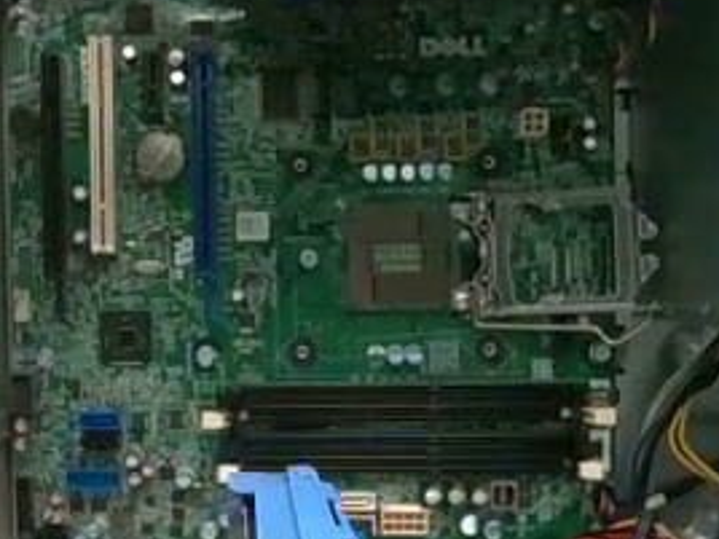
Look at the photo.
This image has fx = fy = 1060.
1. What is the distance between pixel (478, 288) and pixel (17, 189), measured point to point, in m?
That's roughly 0.19 metres.
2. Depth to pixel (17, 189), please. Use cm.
The depth is 42 centimetres.
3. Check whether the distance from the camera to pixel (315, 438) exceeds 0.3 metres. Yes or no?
yes
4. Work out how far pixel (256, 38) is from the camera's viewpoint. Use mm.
428 millimetres or so.
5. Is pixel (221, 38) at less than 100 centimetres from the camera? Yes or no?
yes
